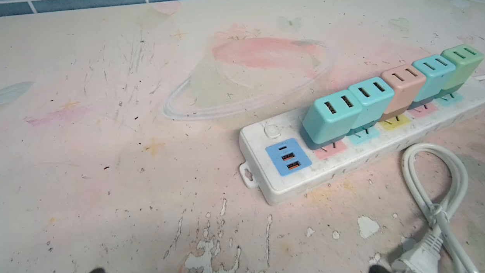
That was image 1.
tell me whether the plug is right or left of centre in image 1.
Right
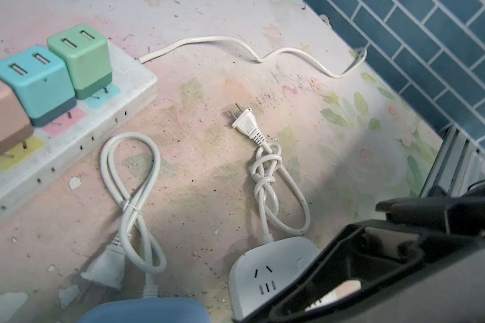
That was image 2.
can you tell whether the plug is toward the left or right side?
Left
